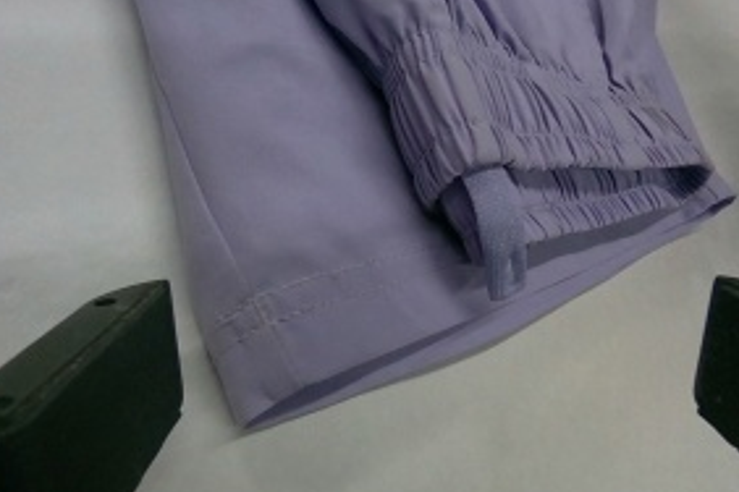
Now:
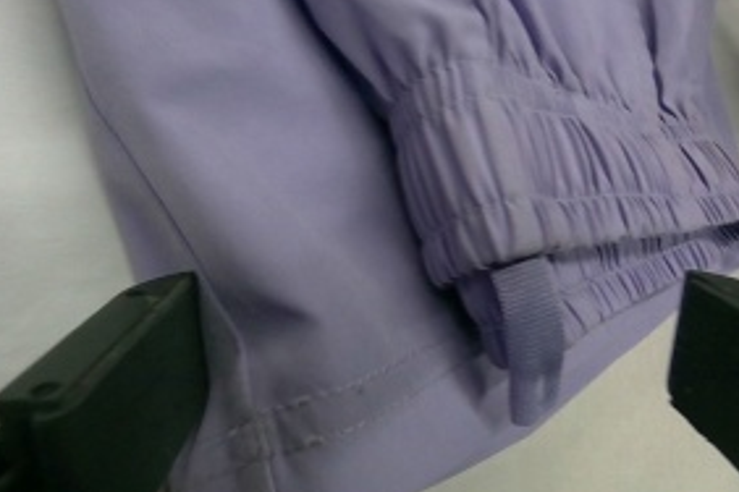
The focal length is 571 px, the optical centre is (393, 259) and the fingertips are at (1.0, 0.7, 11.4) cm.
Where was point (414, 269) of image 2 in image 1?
[409, 197]
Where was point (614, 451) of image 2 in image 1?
[594, 365]
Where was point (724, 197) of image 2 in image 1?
[668, 147]
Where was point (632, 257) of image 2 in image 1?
[591, 194]
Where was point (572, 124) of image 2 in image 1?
[525, 82]
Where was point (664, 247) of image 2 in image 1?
[620, 189]
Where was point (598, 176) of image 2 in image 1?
[549, 119]
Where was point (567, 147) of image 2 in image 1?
[520, 96]
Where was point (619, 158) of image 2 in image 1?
[567, 109]
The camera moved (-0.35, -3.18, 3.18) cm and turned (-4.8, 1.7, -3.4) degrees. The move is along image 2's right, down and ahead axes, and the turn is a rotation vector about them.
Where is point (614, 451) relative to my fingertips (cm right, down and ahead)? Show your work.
Match in image 1: (594, 365)
Lens distortion: small
With the camera's turn undone = (594, 365) rotated by (4.8, -1.7, 3.4) degrees = (568, 326)
Disparity in y = 326 - 451 = -125 px
Pixels from centre = 326 - 259 = 67 px
Depth = (focal length × move down - pixels from centre × move ahead) / disparity = (571 × (-3.18) - 67 × 3.18) / (-125) = (-1815.78 - 213.06) / (-125) = -2028.84 / (-125) = 16.2 cm
Right of the camera = (x - centre x) × depth / focal length = (614 - 393) × 16.2 / 571 = 6.3 cm
Down from the camera = (y - centre y) × depth / focal length = (451 - 259) × 16.2 / 571 = 5.4 cm
From the fingertips = (right, down, depth) - fingertips = (6.3, 5.4, 16.2) - (1.0, 0.7, 11.4) = (5.3, 4.7, 4.8) cm
If I closed now, would that point be between the fingertips? no
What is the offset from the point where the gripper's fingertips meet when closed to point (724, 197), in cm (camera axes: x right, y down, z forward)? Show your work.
Match in image 1: (668, 147)
Lens distortion: small
With the camera's turn undone = (668, 147) rotated by (4.8, -1.7, 3.4) degrees = (660, 115)
Disparity in y = 115 - 197 = -82 px
Pixels from centre = 115 - 259 = -144 px
Depth = (focal length × move down - pixels from centre × move ahead) / disparity = (571 × (-3.18) - (-144) × 3.18) / (-82) = (-1815.78 - (-457.92)) / (-82) = -1357.86 / (-82) = 16.6 cm
Right of the camera = (x - centre x) × depth / focal length = (724 - 393) × 16.6 / 571 = 9.6 cm
Down from the camera = (y - centre y) × depth / focal length = (197 - 259) × 16.6 / 571 = -1.8 cm
From the fingertips = (right, down, depth) - fingertips = (9.6, -1.8, 16.6) - (1.0, 0.7, 11.4) = (8.6, -2.5, 5.2) cm
If I closed now, would that point be between the fingertips? no
